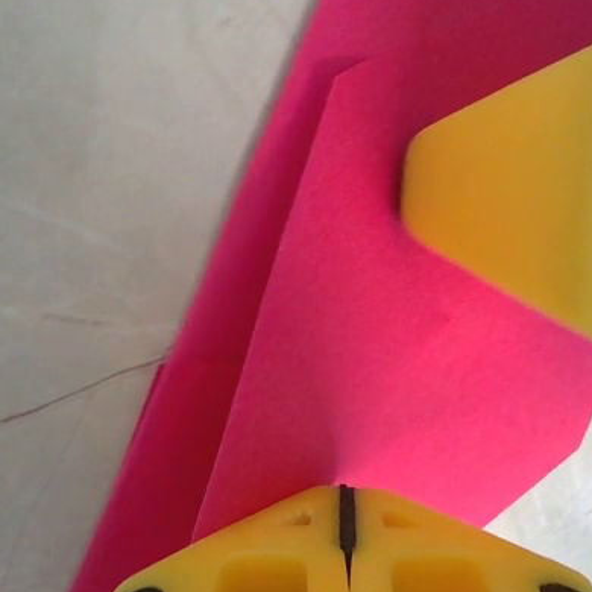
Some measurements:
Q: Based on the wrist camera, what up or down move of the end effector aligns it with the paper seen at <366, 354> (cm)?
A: Up: 2.1 centimetres
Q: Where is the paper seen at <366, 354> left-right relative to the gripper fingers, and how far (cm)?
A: Right: 0.3 centimetres
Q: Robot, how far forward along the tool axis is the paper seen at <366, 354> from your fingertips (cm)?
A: Approximately 1.6 centimetres
